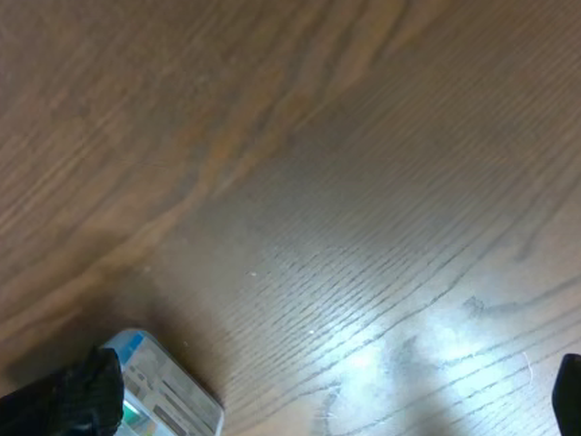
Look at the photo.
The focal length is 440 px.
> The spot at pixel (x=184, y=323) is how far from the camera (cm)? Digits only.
35.3
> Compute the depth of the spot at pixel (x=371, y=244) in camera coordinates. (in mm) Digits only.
319
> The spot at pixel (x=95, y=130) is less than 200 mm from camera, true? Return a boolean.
False
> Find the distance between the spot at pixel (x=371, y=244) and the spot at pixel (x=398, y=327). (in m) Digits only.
0.072
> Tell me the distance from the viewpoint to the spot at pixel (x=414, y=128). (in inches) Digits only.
11.5
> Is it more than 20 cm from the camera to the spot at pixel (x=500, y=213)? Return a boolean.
True
